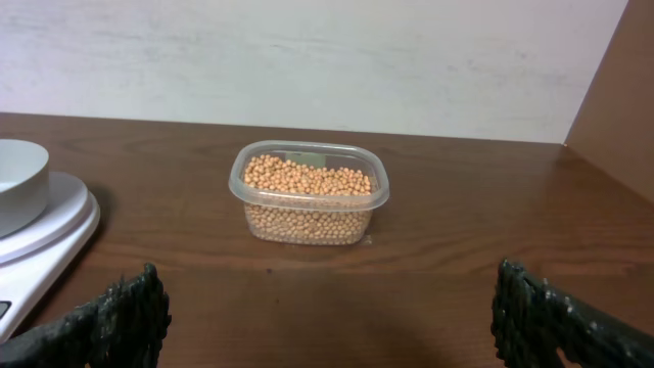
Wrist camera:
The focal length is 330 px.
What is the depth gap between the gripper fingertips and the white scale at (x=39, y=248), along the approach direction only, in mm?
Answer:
About 154 mm along the axis.
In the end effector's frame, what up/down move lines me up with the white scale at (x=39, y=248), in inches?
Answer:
You'd move 3.7 in down.
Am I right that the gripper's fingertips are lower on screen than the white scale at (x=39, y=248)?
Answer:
Yes.
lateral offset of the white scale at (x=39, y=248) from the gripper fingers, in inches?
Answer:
Probably 9.5 in to the left.
